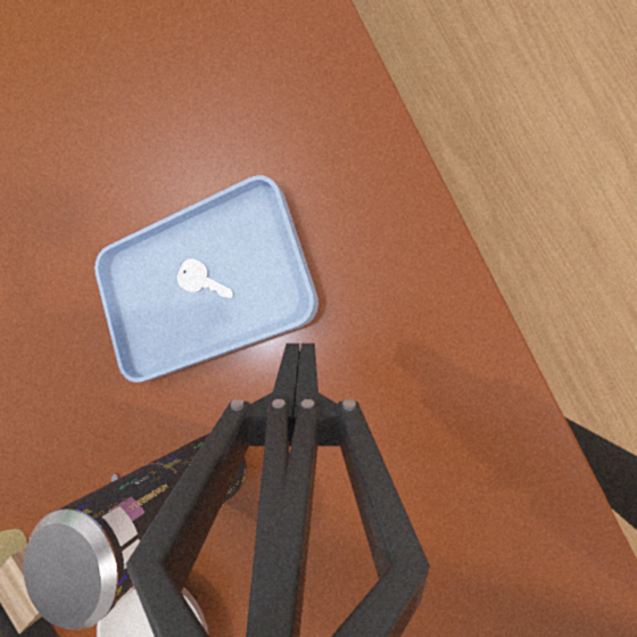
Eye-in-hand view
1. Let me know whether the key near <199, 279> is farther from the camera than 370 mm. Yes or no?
no
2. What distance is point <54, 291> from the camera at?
335 mm
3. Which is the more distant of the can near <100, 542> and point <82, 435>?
point <82, 435>
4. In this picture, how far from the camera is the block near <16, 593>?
301 mm
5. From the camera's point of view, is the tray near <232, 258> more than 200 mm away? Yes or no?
yes
